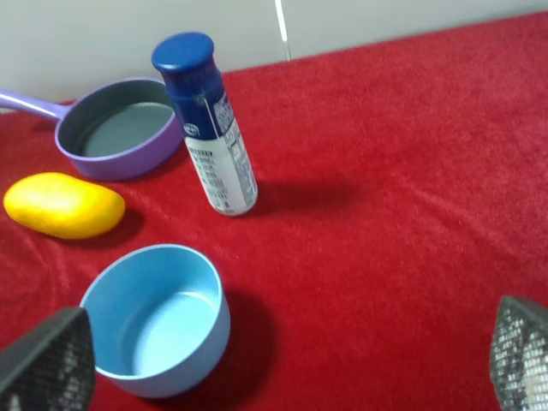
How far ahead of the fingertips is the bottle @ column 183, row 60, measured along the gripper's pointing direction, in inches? 11.9 in
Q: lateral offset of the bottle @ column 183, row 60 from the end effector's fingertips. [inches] Left: 2.7 in
